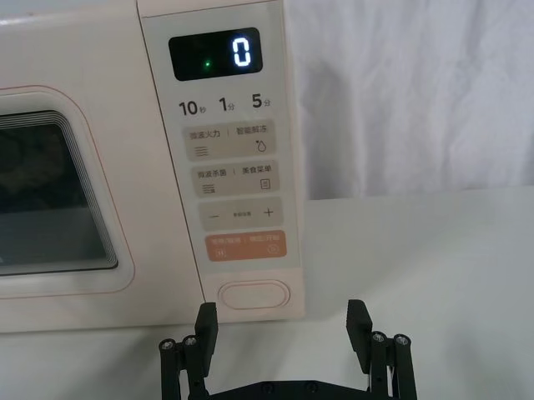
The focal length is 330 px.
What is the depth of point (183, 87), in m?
0.197
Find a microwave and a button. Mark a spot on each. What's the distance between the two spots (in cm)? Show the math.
Microwave: pixel (151, 202), depth ≈ 23.2 cm
Button: pixel (251, 295), depth ≈ 26.3 cm
Difference in the image plane ≈ 10.2 cm
Depth difference = 26.3 - 23.2 = 3.1 cm
Straight-line distance = sqrt(difference in the image plane^2 + depth difference^2) = sqrt(10.2^2 + 3.1^2) = 10.7 cm
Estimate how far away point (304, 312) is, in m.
0.271
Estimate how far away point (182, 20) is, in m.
0.182
